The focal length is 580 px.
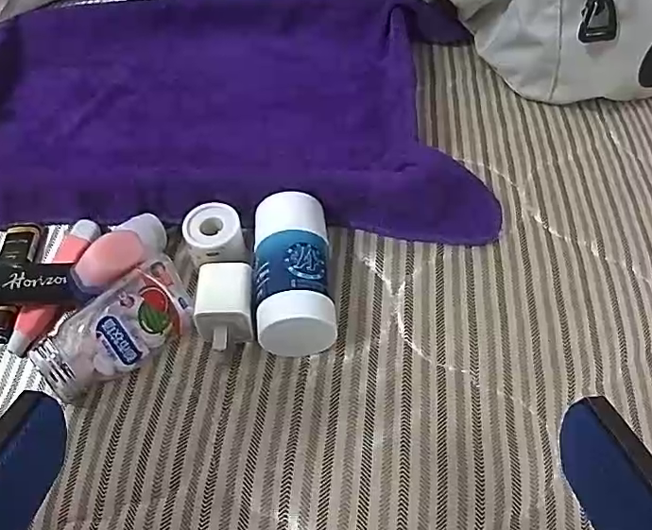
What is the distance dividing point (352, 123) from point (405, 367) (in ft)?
0.560

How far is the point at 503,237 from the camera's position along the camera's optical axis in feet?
1.019

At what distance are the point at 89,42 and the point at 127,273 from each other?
10.77 inches

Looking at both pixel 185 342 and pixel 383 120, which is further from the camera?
pixel 383 120

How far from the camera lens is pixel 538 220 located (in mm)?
320

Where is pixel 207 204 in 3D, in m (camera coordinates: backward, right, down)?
(-0.289, -0.060, -0.030)

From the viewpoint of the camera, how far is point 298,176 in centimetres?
28.9

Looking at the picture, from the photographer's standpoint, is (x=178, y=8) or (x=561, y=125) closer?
(x=561, y=125)

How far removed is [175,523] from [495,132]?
0.300 metres

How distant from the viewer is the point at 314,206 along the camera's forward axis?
0.290 metres

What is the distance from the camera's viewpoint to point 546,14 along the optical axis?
1.067 feet

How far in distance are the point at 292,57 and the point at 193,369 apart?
0.253 m

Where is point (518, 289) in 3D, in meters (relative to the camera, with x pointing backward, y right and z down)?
(-0.290, 0.100, 0.013)

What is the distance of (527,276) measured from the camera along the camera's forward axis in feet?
0.967

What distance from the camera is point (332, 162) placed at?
0.342 metres

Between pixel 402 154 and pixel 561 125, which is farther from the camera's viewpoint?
pixel 561 125

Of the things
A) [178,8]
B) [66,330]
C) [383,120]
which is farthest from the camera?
[178,8]

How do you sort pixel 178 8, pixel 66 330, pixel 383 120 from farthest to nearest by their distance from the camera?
1. pixel 178 8
2. pixel 383 120
3. pixel 66 330

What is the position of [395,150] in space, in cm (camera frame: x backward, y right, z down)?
(-31.3, 3.8, -6.2)

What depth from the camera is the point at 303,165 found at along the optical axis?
340 millimetres

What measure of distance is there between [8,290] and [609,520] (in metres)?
0.274

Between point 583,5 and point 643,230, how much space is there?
0.147m

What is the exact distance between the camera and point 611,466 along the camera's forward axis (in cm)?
9.0
